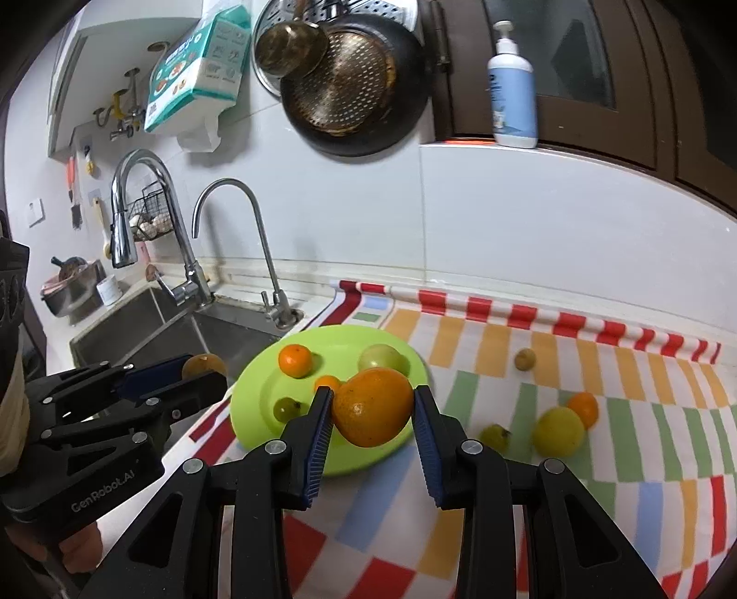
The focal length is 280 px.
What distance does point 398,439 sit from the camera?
232 millimetres

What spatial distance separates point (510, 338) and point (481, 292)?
79 mm

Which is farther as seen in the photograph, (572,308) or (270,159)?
(270,159)

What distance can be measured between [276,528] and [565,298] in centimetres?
42.2

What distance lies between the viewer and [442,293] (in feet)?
1.315

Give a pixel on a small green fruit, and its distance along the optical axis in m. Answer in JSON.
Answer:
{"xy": [287, 409], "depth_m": 0.264}

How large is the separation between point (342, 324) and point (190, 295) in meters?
0.380

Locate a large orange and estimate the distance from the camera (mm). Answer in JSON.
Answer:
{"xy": [373, 410], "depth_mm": 103}

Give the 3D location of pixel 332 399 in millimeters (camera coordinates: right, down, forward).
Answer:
(-17, 35, 115)

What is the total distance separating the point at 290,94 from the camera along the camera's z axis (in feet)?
0.975

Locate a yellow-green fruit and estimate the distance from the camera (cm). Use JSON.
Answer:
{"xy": [558, 431], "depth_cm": 18.9}

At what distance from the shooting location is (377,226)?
1.359 ft

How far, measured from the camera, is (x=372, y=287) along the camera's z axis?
44.6 centimetres

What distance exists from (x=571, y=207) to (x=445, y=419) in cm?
33.8

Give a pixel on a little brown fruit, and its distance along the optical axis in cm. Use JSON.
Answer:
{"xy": [525, 358], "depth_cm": 29.5}

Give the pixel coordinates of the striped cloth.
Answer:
(645, 415)

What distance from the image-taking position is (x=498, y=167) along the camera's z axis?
0.295m

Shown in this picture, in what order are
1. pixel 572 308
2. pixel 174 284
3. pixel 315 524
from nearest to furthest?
pixel 315 524, pixel 572 308, pixel 174 284

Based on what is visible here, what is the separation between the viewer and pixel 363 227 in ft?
1.395

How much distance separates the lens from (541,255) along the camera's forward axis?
12.96 inches

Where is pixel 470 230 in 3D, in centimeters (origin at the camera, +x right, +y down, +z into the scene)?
(13.3, -11.7, 35.7)

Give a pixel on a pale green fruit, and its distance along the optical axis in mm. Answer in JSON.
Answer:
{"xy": [385, 357], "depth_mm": 287}

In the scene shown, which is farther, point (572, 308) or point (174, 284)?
point (174, 284)
